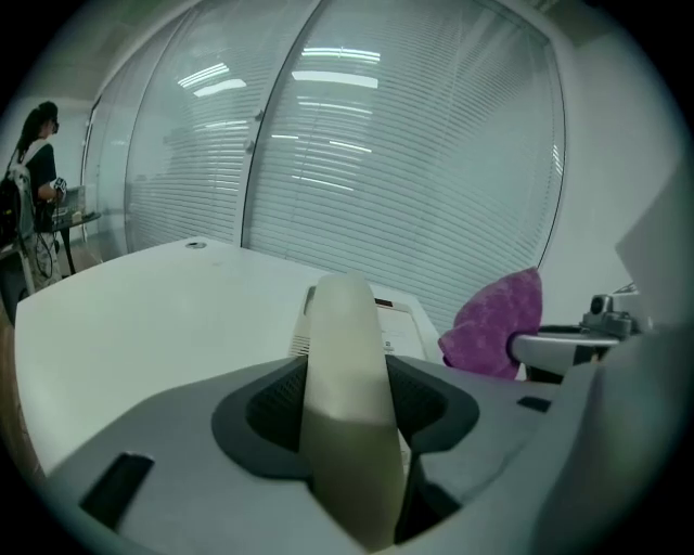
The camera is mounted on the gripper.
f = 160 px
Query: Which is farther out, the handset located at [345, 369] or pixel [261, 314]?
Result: It would be pixel [261, 314].
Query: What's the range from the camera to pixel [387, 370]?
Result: That's 8.7 centimetres.
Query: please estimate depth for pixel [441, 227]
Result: Its depth is about 43.6 centimetres.
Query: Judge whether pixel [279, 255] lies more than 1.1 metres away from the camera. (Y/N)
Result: N.
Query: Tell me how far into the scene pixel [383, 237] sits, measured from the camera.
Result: Depth: 46.9 centimetres.
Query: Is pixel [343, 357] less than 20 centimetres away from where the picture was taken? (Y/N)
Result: Y.
